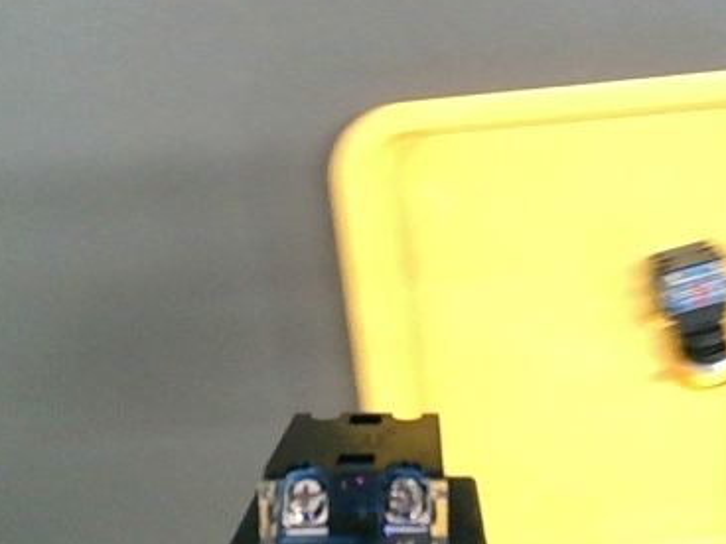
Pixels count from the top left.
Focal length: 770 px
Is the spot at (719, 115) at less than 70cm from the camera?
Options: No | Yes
Yes
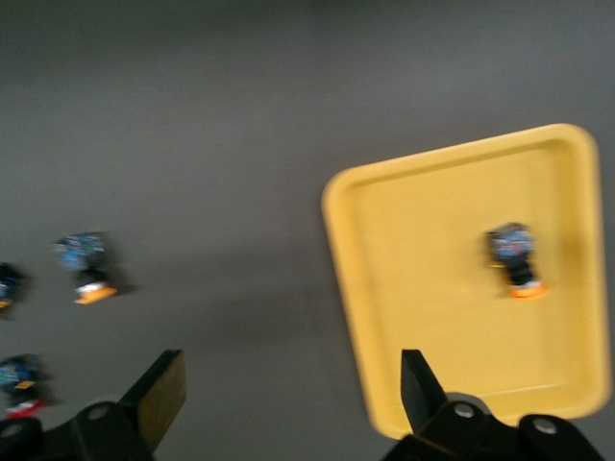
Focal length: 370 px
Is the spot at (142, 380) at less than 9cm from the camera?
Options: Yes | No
No
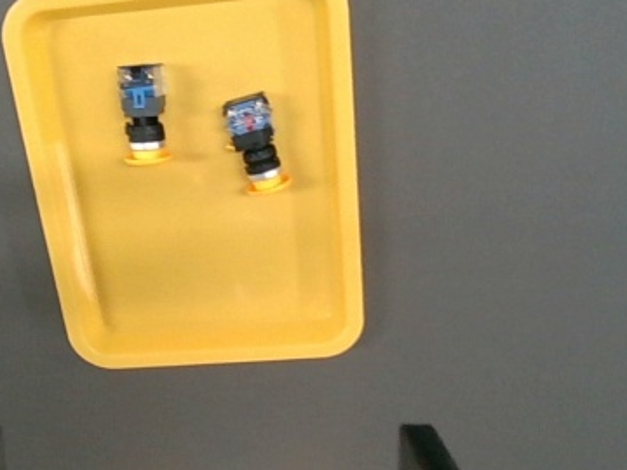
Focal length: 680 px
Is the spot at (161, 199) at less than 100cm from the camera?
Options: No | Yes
Yes
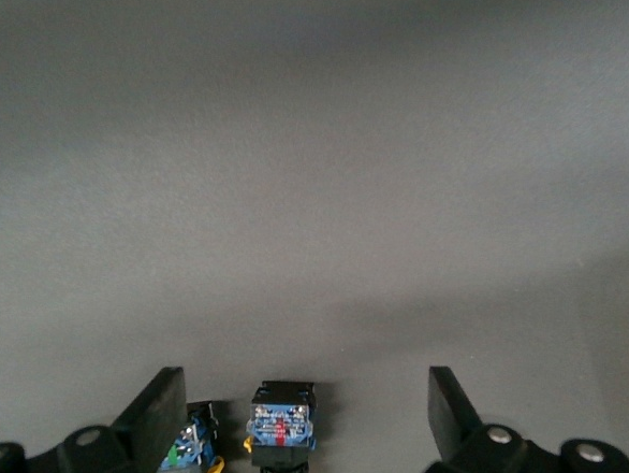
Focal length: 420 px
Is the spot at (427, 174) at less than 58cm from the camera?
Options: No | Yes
Yes
